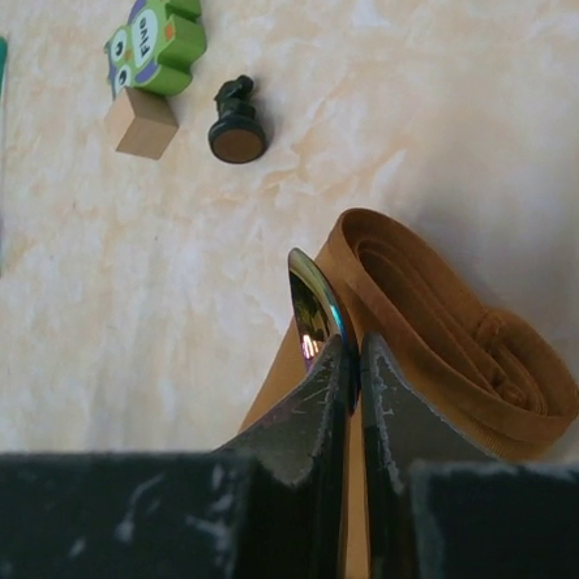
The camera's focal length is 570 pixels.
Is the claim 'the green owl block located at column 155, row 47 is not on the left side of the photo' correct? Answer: No
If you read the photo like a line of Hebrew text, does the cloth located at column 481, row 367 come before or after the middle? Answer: Before
